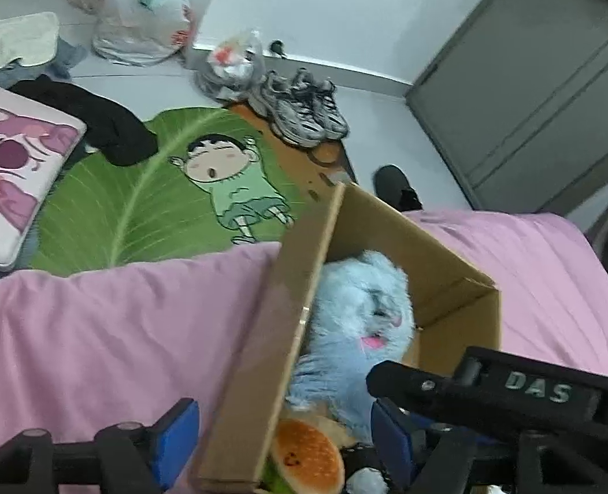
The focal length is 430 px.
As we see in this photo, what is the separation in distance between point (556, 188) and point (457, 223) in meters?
0.89

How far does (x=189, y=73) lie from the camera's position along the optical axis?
3.681 feet

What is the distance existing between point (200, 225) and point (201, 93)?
44.7cm

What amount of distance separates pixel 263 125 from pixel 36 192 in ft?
2.08

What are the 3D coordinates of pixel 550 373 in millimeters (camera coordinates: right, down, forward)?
(71, 34, 105)

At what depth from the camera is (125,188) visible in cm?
82.4

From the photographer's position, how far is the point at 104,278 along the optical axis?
0.27 metres

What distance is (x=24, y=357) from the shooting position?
20.8 cm

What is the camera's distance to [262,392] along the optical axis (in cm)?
19.6

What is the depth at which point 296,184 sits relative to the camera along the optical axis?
1057 millimetres

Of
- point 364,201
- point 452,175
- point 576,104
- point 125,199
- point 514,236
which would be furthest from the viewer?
point 452,175

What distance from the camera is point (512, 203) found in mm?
1297

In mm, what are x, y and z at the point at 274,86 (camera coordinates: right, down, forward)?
(-74, -432, 1096)

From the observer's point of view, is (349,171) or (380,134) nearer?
(349,171)

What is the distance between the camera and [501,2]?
3.934 feet

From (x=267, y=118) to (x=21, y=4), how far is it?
3.056ft

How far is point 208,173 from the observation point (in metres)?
0.95

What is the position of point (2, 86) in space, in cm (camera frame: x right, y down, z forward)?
(-70.9, -41.7, 79.5)

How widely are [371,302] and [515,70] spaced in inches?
51.72

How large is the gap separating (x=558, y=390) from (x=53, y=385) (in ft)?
0.79

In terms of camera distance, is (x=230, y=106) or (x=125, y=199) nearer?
(x=125, y=199)

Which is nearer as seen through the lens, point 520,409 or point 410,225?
point 520,409

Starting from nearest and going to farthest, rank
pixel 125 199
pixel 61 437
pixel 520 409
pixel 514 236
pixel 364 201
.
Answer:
pixel 520 409 → pixel 61 437 → pixel 364 201 → pixel 514 236 → pixel 125 199
